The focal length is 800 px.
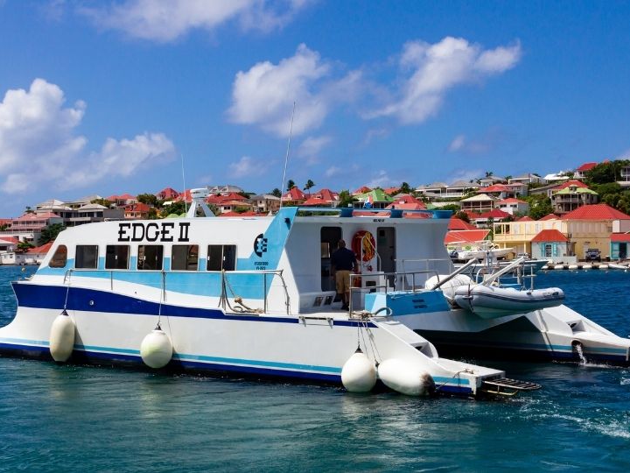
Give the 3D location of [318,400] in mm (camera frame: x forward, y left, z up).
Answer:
(12900, -64, -2660)

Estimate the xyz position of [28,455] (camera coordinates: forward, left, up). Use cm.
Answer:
(1050, 379, -290)

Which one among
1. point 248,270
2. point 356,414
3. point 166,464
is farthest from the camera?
point 248,270

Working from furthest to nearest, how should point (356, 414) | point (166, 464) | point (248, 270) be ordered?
1. point (248, 270)
2. point (356, 414)
3. point (166, 464)

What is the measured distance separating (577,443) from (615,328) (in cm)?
1487

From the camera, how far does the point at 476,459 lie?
992 cm

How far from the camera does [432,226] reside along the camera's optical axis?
1773cm

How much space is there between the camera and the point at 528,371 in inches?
611

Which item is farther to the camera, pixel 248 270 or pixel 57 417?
pixel 248 270

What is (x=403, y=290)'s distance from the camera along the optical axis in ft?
51.5

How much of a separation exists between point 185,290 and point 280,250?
2.31 meters

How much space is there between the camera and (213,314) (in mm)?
14866

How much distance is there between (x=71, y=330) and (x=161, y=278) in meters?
2.25

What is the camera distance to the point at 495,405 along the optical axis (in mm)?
12253

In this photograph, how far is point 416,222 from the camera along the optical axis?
17.1 m

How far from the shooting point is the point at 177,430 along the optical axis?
11.5 m

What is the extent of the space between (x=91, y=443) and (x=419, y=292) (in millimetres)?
6404

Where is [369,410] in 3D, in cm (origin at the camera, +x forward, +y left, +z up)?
(1217, -84, -266)

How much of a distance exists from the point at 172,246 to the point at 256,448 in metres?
6.68

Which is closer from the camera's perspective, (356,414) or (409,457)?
(409,457)

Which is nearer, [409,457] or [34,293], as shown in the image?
[409,457]

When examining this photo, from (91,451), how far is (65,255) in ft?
26.1

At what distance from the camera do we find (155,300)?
15.7 metres
